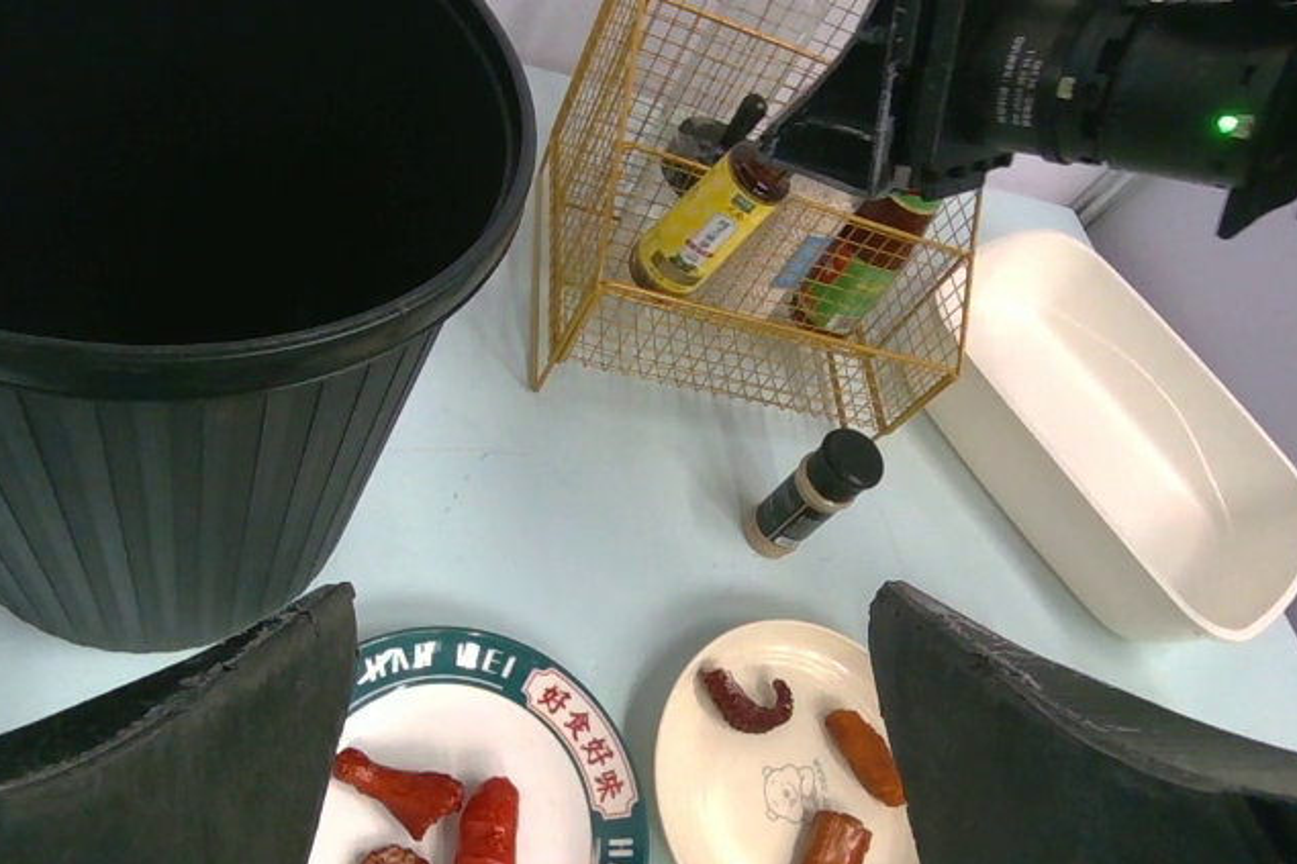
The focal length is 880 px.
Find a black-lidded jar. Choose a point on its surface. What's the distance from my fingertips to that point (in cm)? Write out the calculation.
Where the fingertips would meet: pixel (611, 604), depth ≈ 14.9 cm
Black-lidded jar: pixel (840, 470), depth ≈ 51.4 cm
Ahead = object depth - fingertip depth = 51.4 - 14.9 = 36.5 cm
Right of the fingertips ≈ 13.0 cm
Down from the fingertips ≈ -3.1 cm
Distance = √(ahead² + right² + down²) = √(36.5² + 13.0² + (-3.1)²) = 38.9 cm
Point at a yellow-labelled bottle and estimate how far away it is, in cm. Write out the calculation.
Location: (738, 193)
Edges: (682, 199), (734, 251)
Apparent size = √((734 - 682)² + (251 - 199)²) = 74 px
True size ≈ 4.0 cm
Distance from the camera = focal length · true size / apparent size = 880 · 4.0 / 74 = 47.6 cm
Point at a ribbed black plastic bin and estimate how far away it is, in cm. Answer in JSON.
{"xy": [135, 215], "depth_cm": 40.0}
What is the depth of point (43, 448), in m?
0.236
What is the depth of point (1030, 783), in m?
0.090
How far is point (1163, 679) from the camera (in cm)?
68.2
